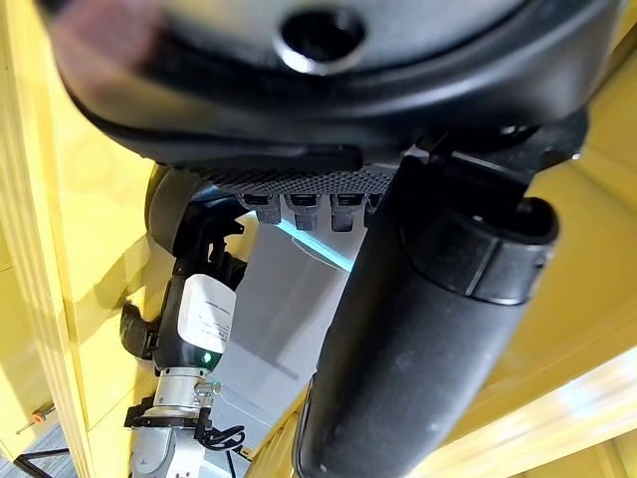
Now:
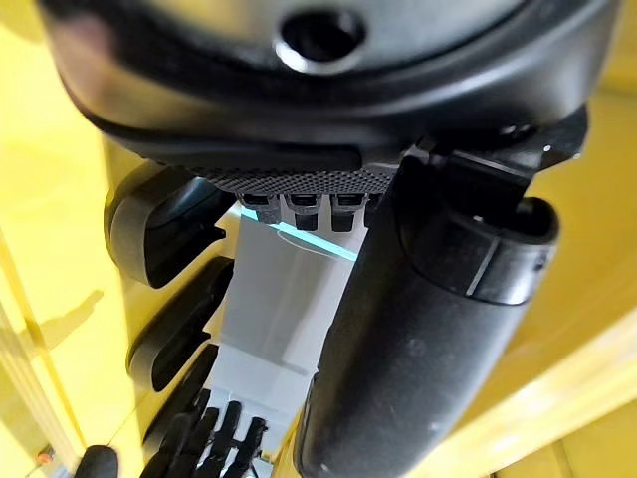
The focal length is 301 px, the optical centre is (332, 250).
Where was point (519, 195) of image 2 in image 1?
on the gripper
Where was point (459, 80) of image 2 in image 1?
on the gripper
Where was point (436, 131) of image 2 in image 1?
on the gripper
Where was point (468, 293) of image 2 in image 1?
on the gripper
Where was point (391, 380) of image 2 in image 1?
on the gripper
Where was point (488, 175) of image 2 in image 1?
on the gripper
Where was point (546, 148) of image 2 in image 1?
on the gripper
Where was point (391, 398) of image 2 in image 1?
on the gripper
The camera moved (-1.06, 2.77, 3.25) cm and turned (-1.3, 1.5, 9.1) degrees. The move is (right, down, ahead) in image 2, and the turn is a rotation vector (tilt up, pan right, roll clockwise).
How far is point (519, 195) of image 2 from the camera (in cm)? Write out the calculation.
In image 1: it moves with the camera, so can't triangulate
Depth by eye ~ 5.7 cm
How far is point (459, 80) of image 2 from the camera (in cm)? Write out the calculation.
In image 1: it moves with the camera, so can't triangulate
Depth by eye ~ 4.8 cm
